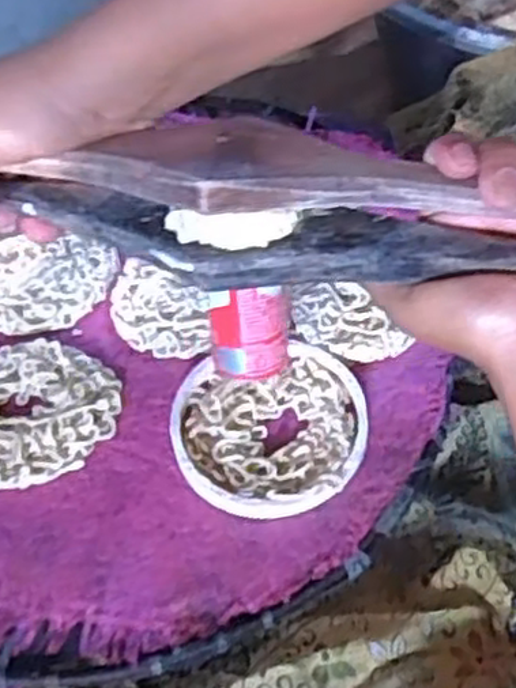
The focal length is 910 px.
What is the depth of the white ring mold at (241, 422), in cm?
41.1
